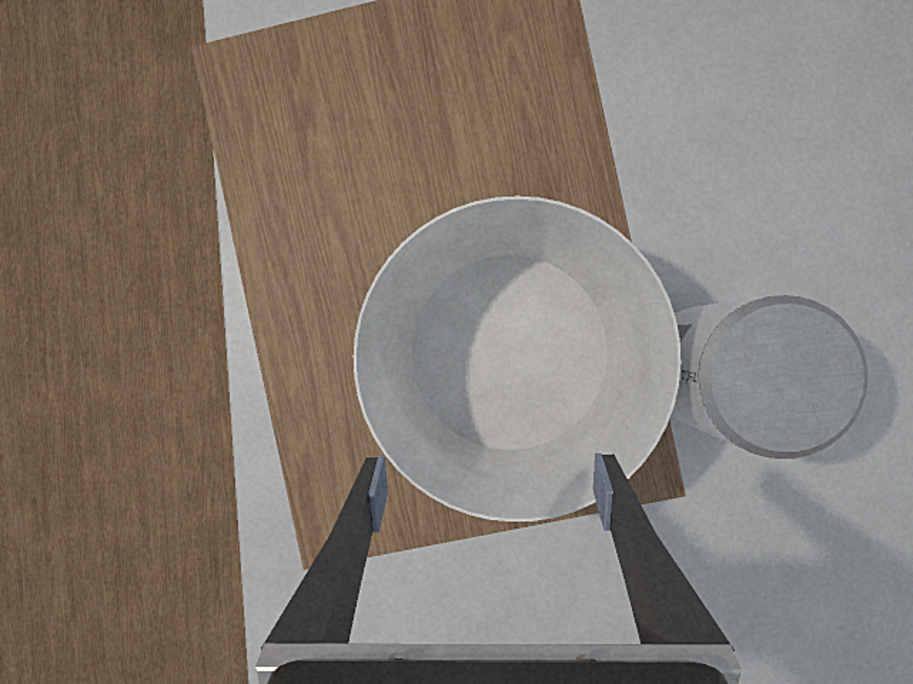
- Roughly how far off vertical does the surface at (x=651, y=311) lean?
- Around 3°.
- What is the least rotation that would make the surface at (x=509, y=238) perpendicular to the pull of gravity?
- Around 80°.
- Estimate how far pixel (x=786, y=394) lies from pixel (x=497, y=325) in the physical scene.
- Around 17.0 centimeters.
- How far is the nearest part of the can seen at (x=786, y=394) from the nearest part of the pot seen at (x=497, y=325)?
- Around 0.9 centimeters.
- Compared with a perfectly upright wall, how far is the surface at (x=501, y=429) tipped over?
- Around 90°.
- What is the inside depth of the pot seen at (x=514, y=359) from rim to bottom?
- Around 10.5 centimeters.
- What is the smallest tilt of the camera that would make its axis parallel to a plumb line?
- Around 4°.
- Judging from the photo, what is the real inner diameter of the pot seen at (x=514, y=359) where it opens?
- Around 14.7 centimeters.
